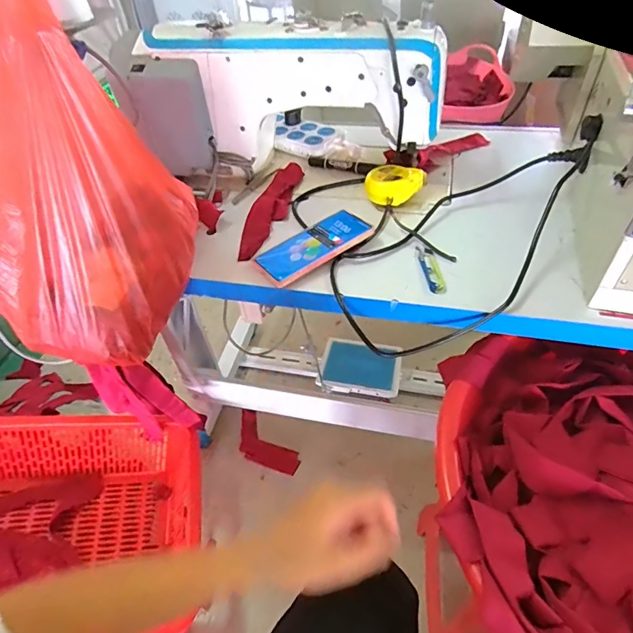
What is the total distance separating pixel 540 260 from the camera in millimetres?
582

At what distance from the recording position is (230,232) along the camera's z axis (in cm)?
68.4

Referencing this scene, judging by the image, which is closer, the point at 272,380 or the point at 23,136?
the point at 23,136

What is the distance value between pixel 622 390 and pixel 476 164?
0.433m

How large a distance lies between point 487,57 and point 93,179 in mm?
1506

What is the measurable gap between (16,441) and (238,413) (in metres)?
0.535

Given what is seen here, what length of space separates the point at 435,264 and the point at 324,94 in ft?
0.977

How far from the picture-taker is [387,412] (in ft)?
3.603

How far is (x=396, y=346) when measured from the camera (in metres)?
1.371

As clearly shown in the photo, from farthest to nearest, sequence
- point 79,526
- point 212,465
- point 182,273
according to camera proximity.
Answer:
point 212,465, point 79,526, point 182,273

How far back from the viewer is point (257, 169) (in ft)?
2.536

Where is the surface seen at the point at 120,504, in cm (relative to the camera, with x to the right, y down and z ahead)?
(-48.7, 46.8, 108.3)

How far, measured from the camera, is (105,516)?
1.061 meters

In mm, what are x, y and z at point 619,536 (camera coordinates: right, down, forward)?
(330, 240, 474)

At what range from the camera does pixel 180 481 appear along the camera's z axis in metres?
1.129

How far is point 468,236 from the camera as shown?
61.8 centimetres

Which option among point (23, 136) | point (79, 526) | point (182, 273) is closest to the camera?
point (23, 136)

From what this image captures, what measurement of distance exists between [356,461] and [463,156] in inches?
31.87

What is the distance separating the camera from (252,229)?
26.34 inches

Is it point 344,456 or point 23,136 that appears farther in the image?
point 344,456

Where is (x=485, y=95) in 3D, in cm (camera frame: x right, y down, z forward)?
(56.9, -74.4, 146.5)

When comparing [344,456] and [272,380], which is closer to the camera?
[344,456]

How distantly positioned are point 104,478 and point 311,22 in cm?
110.9
